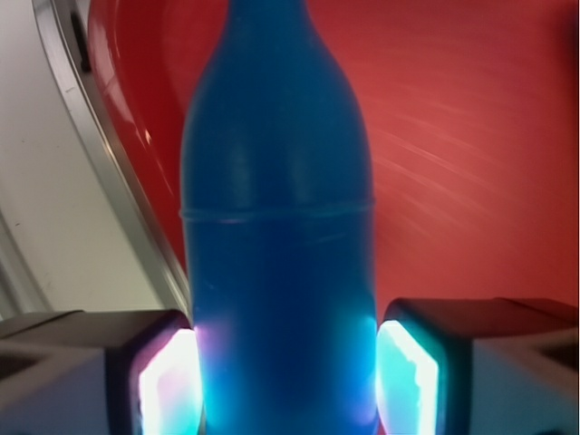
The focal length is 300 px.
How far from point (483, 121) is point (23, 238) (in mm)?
206

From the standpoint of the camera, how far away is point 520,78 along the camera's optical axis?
0.10 meters

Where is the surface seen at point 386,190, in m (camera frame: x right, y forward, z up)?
(0.043, 0.115, 0.012)

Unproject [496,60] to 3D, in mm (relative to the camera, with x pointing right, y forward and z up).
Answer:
(80, 100, 58)

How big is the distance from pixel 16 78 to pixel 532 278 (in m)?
0.24

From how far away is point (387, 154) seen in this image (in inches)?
4.41

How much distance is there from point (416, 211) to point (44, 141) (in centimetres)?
15.9

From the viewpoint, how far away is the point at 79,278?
0.14 metres

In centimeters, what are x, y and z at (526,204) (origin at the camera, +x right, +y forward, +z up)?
(10.0, 11.3, 0.7)

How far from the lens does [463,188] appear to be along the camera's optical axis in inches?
4.45

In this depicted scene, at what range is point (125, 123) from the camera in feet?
0.37

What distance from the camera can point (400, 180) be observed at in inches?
4.49

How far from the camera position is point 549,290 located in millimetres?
121

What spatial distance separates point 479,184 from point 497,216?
0.02 metres

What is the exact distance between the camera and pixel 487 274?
12.1cm

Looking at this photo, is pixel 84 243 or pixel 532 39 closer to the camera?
pixel 532 39

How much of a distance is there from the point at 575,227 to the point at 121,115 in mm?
191

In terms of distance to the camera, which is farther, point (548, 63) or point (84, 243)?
point (84, 243)

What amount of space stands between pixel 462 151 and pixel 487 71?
0.03 m

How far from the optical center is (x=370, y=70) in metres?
0.10
